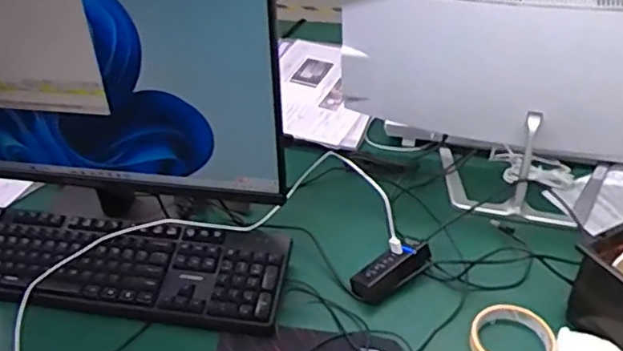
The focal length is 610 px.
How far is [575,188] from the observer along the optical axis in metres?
0.929

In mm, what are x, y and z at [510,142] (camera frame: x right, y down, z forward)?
(292, -49, 925)

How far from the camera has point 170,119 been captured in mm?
709

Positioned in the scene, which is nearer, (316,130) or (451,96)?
(451,96)

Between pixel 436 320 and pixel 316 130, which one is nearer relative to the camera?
pixel 436 320

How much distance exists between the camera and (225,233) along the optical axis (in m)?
0.813

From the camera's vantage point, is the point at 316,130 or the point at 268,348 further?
the point at 316,130

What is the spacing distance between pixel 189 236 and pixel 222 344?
0.160m

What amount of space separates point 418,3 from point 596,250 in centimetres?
38.3

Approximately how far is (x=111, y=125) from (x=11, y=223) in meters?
0.261

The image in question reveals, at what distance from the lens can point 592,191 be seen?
3.044ft

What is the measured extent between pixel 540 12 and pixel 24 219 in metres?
0.766

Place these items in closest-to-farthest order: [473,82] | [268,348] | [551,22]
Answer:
[268,348] < [551,22] < [473,82]

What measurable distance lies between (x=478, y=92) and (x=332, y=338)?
16.69 inches

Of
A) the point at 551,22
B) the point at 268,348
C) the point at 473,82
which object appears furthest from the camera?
the point at 473,82

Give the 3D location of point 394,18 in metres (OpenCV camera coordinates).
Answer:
(0.114, -0.216, 0.856)

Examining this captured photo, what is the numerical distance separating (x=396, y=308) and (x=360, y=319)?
0.166ft

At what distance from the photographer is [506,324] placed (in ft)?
2.432

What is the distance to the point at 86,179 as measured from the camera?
2.689ft

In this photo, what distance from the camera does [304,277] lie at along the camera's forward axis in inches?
32.28

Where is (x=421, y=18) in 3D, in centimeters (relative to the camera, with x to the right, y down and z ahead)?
(14.9, -21.5, 85.0)

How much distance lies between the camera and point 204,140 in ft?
2.358

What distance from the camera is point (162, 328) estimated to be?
0.740 meters
